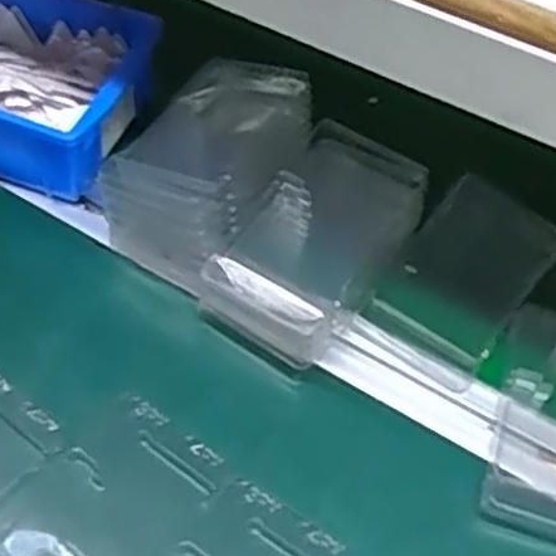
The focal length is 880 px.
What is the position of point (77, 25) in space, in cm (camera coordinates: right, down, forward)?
(-13.3, -16.8, 57.5)

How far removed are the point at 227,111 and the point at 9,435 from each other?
22.5 centimetres

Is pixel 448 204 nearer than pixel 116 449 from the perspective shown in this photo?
No

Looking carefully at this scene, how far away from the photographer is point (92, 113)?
0.51 meters

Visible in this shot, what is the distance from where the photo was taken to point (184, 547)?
1.389 feet

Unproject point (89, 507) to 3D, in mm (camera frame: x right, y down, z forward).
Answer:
(-94, 115, 432)

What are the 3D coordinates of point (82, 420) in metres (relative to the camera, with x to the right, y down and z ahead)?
(-0.104, 0.076, 0.460)

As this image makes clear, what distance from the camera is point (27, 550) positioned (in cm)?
41.4

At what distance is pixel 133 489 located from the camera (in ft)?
1.44

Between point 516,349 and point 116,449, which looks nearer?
point 116,449

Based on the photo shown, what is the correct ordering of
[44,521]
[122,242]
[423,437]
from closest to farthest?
[44,521]
[423,437]
[122,242]

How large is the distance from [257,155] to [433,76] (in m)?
0.14

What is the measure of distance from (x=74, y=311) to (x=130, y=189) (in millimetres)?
78

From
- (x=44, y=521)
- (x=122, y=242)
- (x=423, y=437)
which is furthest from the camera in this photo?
(x=122, y=242)

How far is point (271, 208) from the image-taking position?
19.71 inches

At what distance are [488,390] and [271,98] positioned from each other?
20.6cm

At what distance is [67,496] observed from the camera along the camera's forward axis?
43.4 centimetres

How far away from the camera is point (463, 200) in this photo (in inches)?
21.41

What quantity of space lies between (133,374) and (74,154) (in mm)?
139

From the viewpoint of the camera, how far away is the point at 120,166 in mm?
501

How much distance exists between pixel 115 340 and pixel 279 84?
0.586 ft

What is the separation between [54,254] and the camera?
521mm
